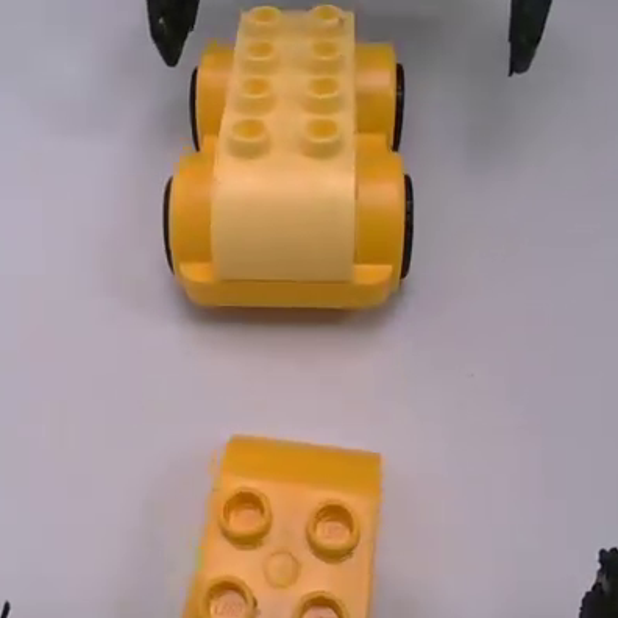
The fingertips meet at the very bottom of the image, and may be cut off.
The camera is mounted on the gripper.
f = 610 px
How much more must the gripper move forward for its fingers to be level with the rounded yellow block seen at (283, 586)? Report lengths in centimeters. 0.6
